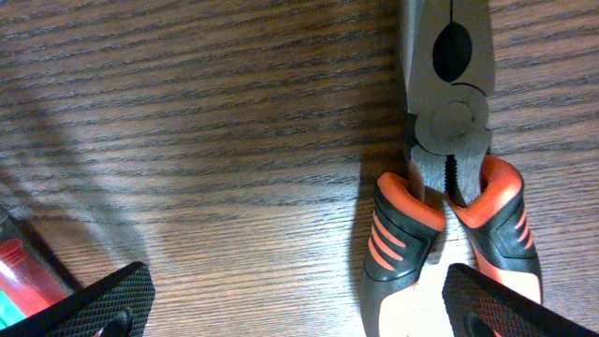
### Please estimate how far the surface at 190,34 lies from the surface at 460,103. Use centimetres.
6

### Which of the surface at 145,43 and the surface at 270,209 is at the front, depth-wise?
surface at 145,43

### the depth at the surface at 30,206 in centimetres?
9

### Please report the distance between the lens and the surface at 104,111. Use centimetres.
8

